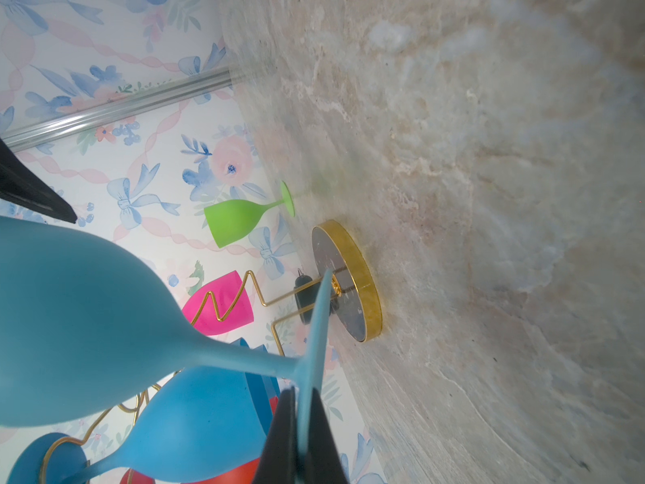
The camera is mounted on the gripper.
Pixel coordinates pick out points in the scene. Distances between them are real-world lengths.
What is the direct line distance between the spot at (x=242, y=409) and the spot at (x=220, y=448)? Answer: 0.028 m
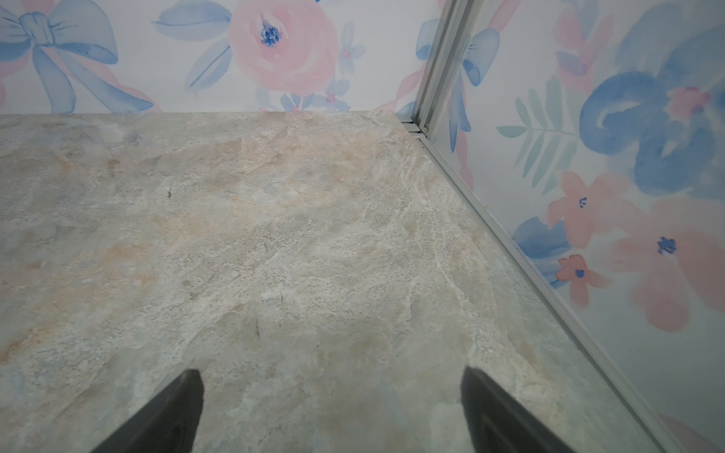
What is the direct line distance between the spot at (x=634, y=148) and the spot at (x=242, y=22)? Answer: 0.423 m
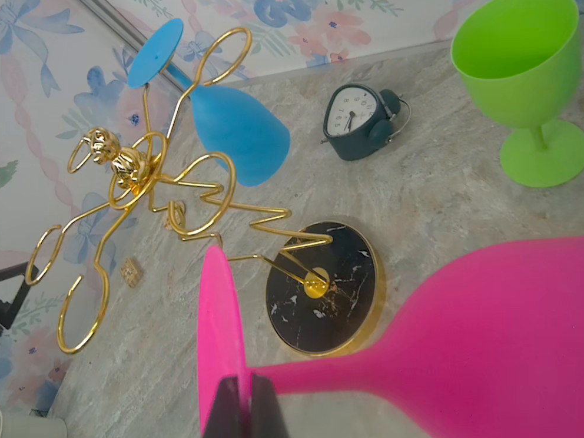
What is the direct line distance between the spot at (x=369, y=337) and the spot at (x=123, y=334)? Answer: 0.460 m
